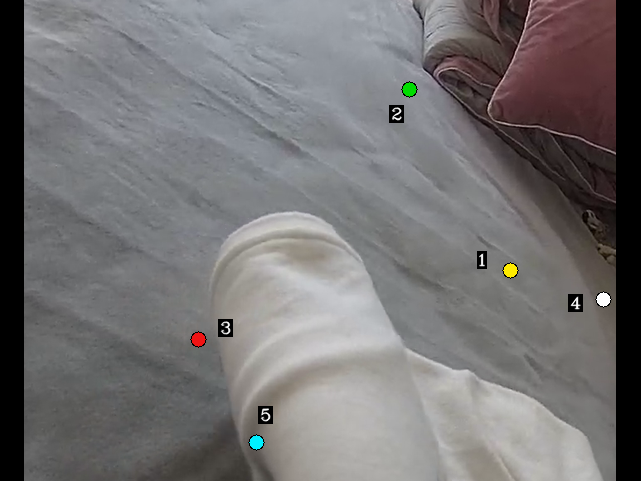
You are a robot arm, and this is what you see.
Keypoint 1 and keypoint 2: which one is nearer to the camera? Keypoint 1.
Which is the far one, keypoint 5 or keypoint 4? Keypoint 4.
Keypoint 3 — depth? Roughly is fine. 237 millimetres.
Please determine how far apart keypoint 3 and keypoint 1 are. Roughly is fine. 373 millimetres.
